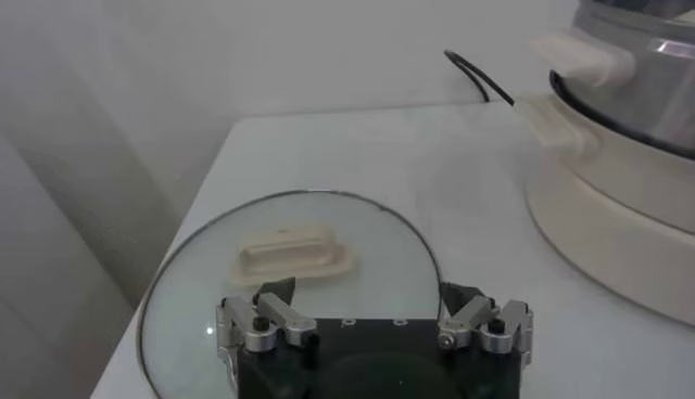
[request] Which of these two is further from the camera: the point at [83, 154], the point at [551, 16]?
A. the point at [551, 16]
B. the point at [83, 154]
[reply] B.
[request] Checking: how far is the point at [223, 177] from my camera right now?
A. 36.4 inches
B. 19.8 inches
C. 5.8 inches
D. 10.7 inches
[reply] B.
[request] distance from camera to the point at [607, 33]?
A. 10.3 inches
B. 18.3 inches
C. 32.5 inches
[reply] A.
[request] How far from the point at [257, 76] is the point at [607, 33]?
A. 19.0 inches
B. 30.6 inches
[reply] A.
